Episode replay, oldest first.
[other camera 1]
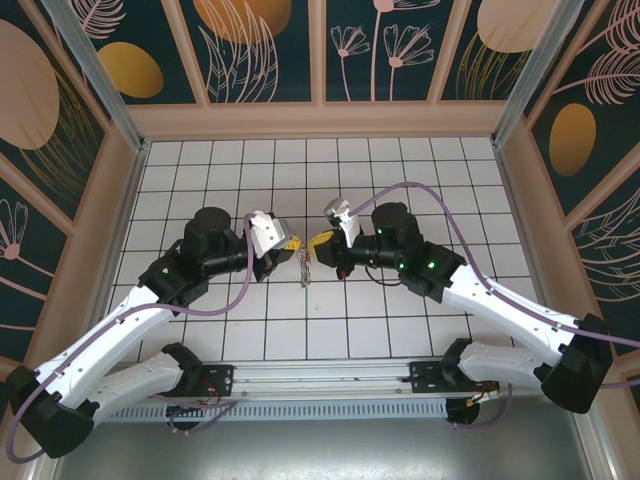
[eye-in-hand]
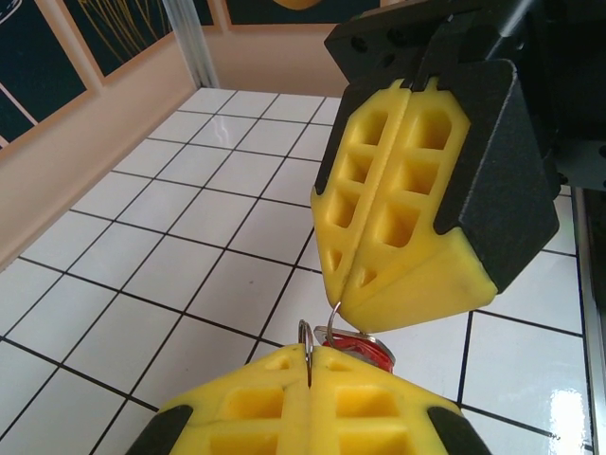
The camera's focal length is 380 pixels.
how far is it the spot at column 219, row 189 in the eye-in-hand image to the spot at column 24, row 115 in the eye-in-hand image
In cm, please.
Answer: 30.8 cm
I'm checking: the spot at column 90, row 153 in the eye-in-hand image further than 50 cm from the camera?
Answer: yes
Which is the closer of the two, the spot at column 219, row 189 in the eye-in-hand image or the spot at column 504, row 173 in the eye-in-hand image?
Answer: the spot at column 504, row 173 in the eye-in-hand image
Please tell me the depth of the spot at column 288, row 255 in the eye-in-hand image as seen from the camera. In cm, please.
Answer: 46.9 cm
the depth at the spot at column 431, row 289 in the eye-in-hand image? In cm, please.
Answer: 9.3 cm
